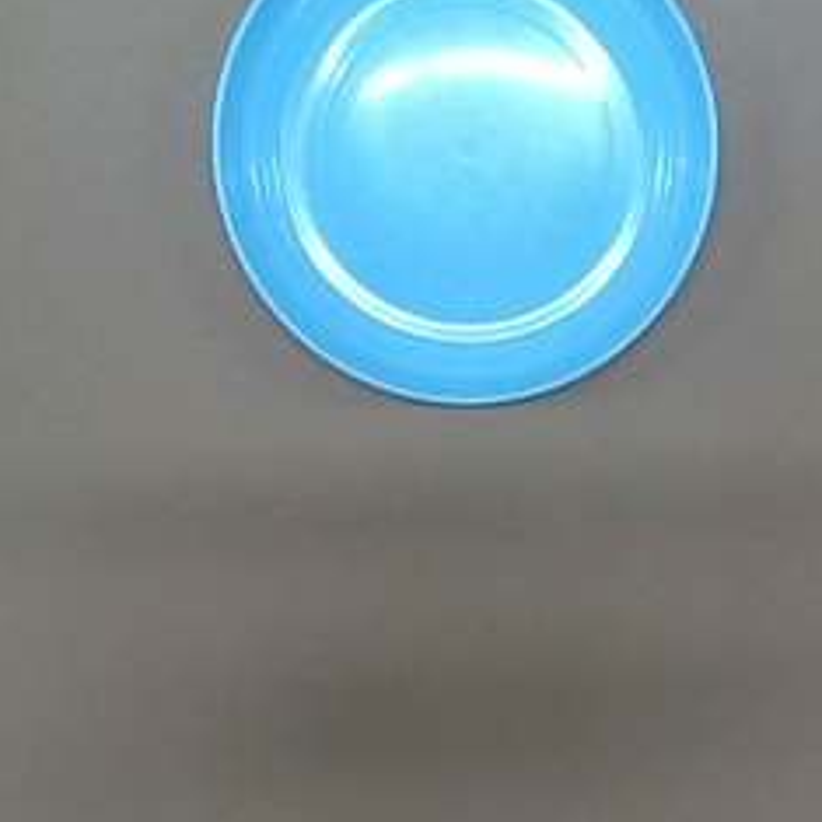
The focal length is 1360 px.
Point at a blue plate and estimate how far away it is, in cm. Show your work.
Location: (470, 145)
Endpoints: (215, 145), (715, 145)
Size in pixels = 715 - 215 = 500 px
Physical size ≈ 19.7 cm
Depth = focal length * physical size / size in pixels = 1360 * 19.7 / 500 = 53.6 cm
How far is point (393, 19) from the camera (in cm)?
53.5
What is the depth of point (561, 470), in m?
0.580
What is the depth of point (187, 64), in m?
0.543
